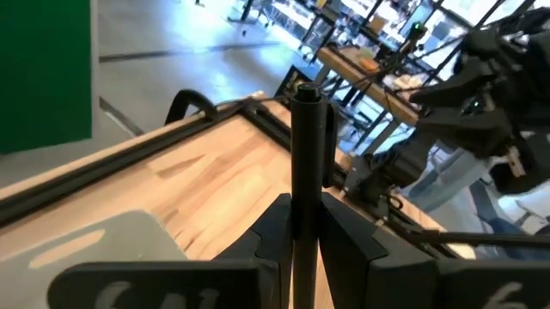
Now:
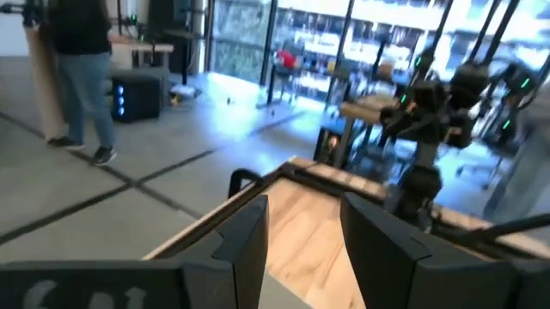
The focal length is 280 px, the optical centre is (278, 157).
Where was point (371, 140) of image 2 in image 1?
[336, 95]
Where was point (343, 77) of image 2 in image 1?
[329, 19]
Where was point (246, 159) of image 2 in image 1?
[200, 76]
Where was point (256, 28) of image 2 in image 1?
out of view
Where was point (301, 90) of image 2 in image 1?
[279, 18]
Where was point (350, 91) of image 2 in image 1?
[331, 37]
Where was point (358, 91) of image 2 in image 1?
[340, 40]
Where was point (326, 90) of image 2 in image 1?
[306, 27]
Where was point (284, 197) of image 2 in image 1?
[236, 142]
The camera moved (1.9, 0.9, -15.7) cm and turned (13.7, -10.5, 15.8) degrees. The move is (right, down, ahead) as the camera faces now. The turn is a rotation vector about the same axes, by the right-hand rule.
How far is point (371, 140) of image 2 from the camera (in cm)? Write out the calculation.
Match in image 1: (336, 95)
Lens distortion: small
Without the rotation = (336, 95) rotated by (-13.7, 10.5, -15.8) degrees = (378, 140)
Disparity in x = 378 - 371 = 7 px, too small to triangulate
Estimated depth ~ 307.0 cm
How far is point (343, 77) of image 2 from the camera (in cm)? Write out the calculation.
Match in image 1: (329, 19)
Lens distortion: small
Without the rotation = (329, 19) rotated by (-13.7, 10.5, -15.8) degrees = (347, 76)
Disparity in x = 347 - 343 = 4 px, too small to triangulate
Estimated depth ~ 358.0 cm
